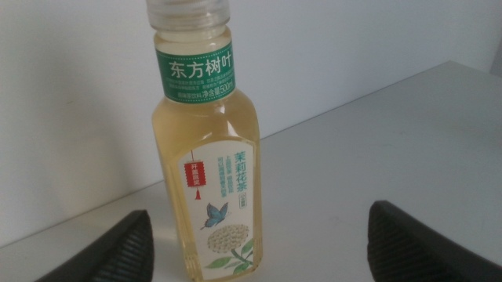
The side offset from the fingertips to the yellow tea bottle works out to 3 cm left.
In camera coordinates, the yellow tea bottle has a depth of 20 cm.
